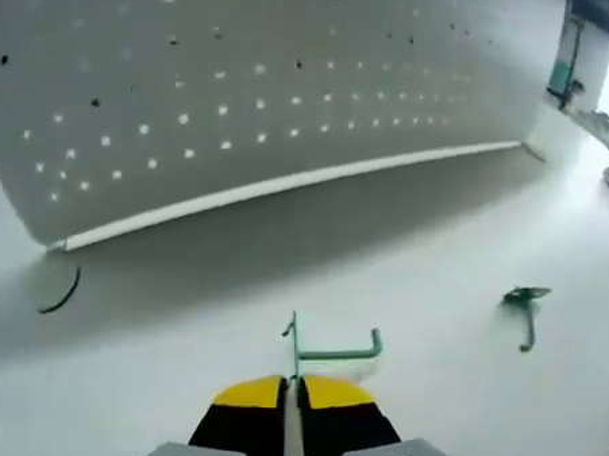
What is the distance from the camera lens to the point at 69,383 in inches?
4.05

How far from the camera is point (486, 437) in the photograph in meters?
0.101

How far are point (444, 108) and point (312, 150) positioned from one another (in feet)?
0.525

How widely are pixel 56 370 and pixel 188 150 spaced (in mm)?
168

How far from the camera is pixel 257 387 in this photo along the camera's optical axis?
0.090 m

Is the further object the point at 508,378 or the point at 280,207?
the point at 280,207

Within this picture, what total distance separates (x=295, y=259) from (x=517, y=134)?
46.7 cm

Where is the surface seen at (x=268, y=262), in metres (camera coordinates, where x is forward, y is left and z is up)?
(0.181, 0.023, -0.022)

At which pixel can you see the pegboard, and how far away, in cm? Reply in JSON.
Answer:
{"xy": [257, 33], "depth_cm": 14.3}

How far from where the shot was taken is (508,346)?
14.2cm

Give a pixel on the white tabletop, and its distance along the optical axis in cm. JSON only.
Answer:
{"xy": [189, 356], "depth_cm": 13.1}

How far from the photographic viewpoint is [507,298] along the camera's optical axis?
16.7cm

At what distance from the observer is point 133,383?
4.48 inches

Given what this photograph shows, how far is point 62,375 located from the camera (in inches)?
4.12

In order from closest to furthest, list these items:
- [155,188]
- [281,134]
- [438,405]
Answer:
[438,405]
[155,188]
[281,134]

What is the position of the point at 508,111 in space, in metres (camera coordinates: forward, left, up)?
(0.319, -0.303, 0.175)

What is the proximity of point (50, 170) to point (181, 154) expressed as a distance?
0.094 meters

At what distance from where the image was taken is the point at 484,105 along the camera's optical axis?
0.939 ft

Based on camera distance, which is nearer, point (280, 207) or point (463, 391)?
point (463, 391)
